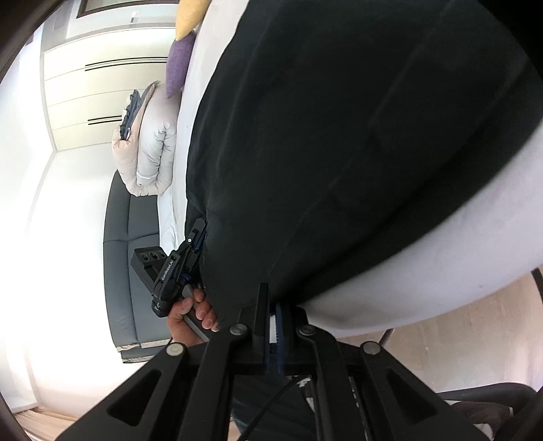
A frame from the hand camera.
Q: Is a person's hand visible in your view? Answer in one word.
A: Yes
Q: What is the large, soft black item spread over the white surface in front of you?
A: It is a piece of black fabric that looks like a garment.
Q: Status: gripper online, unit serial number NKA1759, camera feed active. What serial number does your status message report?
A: The reported serial number is NKA1759.
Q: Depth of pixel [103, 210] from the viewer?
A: 60.0in.
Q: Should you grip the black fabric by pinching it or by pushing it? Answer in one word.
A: Pinching
